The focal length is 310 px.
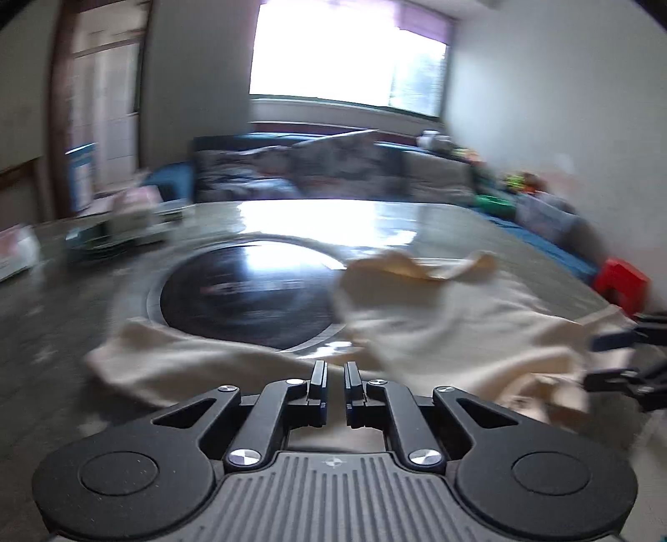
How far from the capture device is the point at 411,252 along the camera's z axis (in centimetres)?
47.4

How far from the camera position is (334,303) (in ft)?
1.103

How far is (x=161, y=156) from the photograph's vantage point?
173.1 centimetres

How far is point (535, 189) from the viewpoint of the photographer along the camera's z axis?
1974 millimetres

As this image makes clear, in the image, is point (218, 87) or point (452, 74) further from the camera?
point (452, 74)

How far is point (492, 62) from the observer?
200.1 centimetres

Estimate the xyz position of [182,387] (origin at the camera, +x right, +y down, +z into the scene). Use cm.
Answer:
(-11.5, 7.1, 20.6)

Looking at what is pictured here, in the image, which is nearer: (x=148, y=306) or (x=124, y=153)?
(x=148, y=306)

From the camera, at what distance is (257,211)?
1.851 feet

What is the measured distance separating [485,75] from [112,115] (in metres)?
4.466

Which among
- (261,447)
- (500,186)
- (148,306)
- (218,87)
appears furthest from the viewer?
(500,186)

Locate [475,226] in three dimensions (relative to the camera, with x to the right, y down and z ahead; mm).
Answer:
(327, -157, 660)

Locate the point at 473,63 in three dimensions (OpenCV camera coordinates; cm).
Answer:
(137.5, -229.6, 222.2)

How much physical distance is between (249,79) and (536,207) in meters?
2.155

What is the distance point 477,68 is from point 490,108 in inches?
19.52

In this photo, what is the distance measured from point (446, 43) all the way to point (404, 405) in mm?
3785

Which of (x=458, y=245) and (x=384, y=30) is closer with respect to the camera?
(x=458, y=245)

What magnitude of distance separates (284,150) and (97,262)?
1.750m

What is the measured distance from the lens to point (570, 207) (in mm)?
1720

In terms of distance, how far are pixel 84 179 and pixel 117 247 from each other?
3221 mm

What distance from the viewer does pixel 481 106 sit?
2333 millimetres

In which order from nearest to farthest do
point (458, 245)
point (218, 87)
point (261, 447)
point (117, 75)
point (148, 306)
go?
point (261, 447) → point (148, 306) → point (458, 245) → point (218, 87) → point (117, 75)

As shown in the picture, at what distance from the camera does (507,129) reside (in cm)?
212.4
